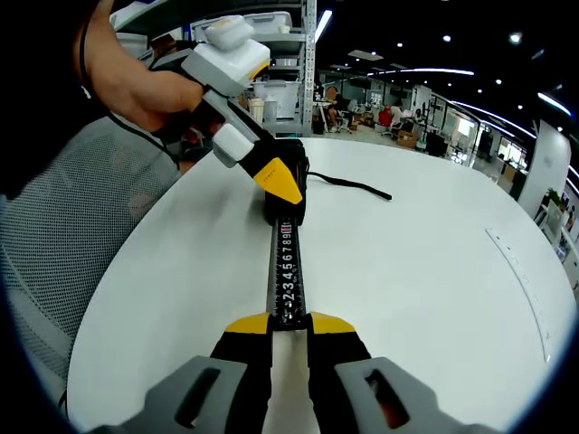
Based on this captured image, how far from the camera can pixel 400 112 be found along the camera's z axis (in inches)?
145.38

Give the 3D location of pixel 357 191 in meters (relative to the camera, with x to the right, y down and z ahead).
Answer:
(0.101, -0.051, 0.284)

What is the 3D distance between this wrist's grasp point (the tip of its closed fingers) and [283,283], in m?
0.02

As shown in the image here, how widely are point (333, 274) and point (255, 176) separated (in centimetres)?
11.1

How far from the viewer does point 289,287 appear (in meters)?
0.13

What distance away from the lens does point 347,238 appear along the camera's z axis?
19.9 centimetres

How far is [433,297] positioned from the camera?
0.441 ft

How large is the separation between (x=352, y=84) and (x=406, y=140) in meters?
2.75

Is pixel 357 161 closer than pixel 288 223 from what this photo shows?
No

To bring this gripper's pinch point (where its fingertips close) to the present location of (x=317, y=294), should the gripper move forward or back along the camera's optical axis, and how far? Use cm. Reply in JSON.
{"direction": "forward", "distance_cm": 2.0}

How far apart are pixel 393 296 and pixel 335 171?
25.7 cm

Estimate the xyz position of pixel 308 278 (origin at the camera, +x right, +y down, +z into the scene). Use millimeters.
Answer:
(13, 46, 158)

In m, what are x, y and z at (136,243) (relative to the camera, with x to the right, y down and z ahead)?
(-0.196, 0.025, 0.178)

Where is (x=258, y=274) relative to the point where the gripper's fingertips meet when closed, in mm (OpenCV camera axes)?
(-34, -18, 35)

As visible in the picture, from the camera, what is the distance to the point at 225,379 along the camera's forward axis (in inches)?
1.80

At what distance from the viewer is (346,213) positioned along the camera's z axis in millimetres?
234

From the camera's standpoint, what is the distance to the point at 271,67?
1556 mm

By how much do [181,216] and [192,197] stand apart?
0.05 m

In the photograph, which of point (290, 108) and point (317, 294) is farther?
point (290, 108)

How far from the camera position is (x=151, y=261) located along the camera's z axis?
0.525 ft

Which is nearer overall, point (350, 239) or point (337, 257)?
point (337, 257)

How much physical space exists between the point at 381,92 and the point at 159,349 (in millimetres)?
6796

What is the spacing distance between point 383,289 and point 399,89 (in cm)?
679.3

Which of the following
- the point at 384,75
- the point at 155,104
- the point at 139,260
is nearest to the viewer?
the point at 155,104

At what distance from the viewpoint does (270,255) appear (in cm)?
17.6

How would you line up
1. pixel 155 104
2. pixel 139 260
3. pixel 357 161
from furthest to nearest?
pixel 357 161 > pixel 139 260 > pixel 155 104

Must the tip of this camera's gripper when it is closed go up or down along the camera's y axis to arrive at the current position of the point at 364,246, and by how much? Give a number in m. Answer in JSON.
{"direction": "up", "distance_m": 0.038}
